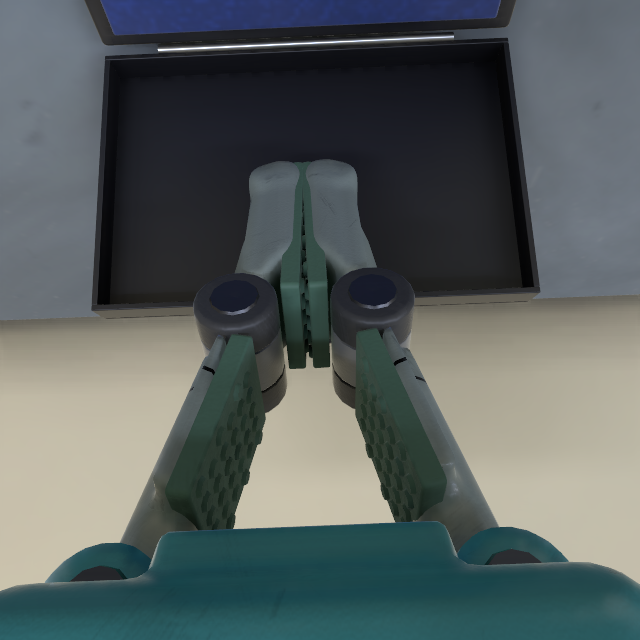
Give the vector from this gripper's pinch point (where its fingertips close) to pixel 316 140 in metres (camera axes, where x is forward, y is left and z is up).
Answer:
(0.025, -0.002, 0.030)

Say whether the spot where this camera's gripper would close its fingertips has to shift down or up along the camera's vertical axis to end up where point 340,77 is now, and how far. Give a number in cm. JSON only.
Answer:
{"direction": "up", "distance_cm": 5.0}

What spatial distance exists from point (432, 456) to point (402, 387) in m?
0.012

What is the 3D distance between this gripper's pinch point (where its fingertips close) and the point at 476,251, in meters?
0.048

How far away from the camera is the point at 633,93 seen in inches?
7.48

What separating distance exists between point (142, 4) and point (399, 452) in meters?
0.128

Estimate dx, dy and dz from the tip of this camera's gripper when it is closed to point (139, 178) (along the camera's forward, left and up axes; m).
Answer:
(0.024, 0.046, 0.020)

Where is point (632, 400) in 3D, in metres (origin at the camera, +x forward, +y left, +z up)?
(0.322, -0.173, -0.045)

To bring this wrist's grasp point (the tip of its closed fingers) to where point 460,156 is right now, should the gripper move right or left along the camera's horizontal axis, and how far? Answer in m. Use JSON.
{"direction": "right", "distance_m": 0.042}

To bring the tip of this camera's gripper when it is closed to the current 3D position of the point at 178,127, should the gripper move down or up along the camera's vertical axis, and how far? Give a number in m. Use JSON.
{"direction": "up", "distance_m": 0.035}

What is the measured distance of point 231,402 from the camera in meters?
0.090

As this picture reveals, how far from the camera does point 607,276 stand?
30.4cm

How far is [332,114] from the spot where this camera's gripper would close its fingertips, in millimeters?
47

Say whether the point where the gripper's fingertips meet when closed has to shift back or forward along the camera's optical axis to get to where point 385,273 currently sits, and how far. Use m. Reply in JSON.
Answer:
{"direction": "back", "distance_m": 0.030}

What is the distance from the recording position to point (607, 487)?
30.3 centimetres

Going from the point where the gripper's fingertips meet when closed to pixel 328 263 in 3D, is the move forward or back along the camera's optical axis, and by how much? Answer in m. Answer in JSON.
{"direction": "back", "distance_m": 0.023}

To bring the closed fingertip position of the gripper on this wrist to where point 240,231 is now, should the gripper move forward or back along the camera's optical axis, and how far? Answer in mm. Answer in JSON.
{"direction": "forward", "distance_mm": 20}

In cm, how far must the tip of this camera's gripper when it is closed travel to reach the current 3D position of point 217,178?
3.9

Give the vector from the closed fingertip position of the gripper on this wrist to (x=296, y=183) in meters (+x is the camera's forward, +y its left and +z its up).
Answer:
(-0.006, 0.002, 0.011)

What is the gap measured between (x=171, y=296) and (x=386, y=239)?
0.058m
